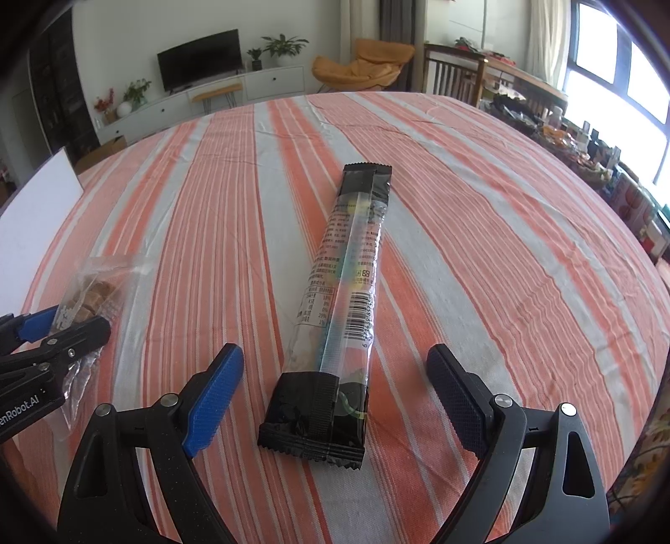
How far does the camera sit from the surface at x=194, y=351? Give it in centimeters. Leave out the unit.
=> 11.8
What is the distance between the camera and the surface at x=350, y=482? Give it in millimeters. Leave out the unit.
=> 80
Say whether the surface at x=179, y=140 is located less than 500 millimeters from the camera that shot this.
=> yes
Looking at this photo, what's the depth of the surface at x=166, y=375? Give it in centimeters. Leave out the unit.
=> 10.8
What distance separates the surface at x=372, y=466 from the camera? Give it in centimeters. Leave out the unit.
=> 8.4
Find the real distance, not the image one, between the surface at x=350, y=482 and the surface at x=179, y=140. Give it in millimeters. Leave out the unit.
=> 477
